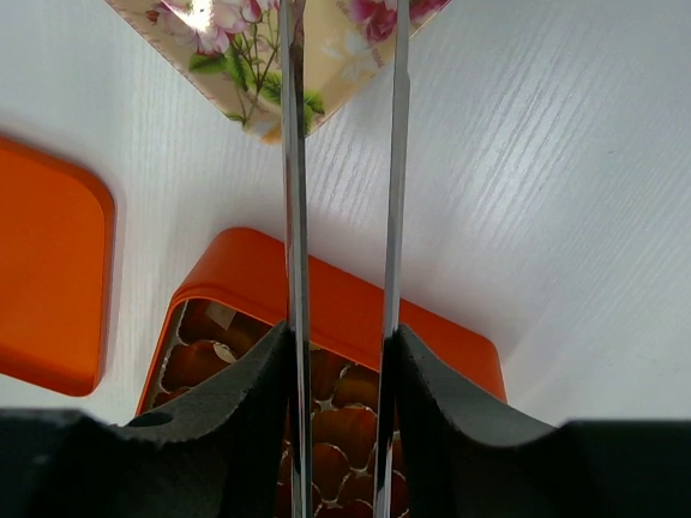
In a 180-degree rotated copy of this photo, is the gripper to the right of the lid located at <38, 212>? no
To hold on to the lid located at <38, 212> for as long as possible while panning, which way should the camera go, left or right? left
